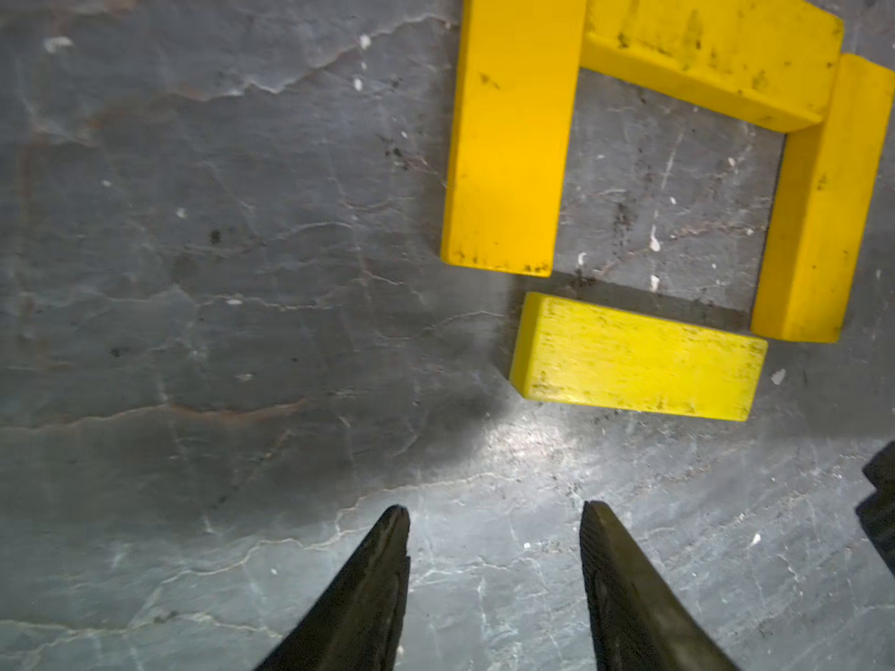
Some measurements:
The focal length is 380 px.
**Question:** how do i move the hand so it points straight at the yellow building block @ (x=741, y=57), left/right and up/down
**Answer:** Right by 7.3 cm, then up by 10.3 cm

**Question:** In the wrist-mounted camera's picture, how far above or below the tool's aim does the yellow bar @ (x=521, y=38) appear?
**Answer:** Up by 10.4 cm

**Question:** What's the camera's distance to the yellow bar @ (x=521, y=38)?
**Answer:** Approx. 9.1 cm

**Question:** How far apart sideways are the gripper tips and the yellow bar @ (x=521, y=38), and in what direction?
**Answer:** Right by 0.6 cm

